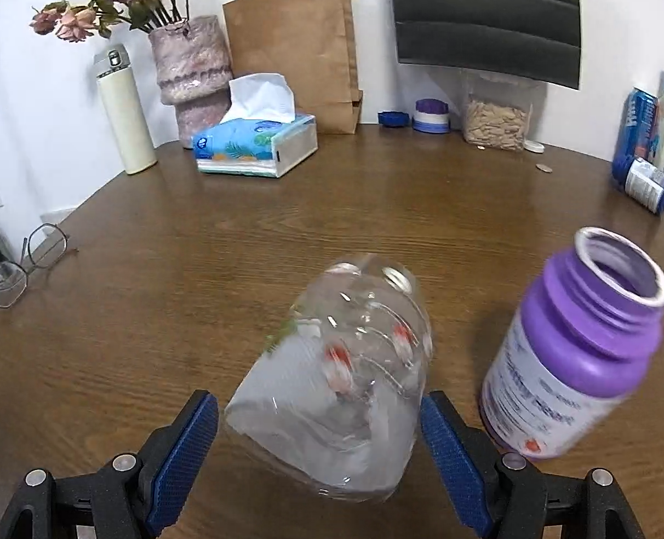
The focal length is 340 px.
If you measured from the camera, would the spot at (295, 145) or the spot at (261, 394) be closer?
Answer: spot at (261, 394)
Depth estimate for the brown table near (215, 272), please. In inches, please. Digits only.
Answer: 10.2
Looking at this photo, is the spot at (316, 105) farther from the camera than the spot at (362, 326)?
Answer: Yep
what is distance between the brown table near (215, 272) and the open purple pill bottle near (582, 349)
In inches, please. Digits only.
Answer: 9.7
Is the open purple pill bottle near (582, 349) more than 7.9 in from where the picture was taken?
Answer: Nope
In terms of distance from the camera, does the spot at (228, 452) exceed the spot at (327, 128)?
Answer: Nope
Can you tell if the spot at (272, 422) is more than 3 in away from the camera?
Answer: Yep
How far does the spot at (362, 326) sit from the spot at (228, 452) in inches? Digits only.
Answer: 3.9
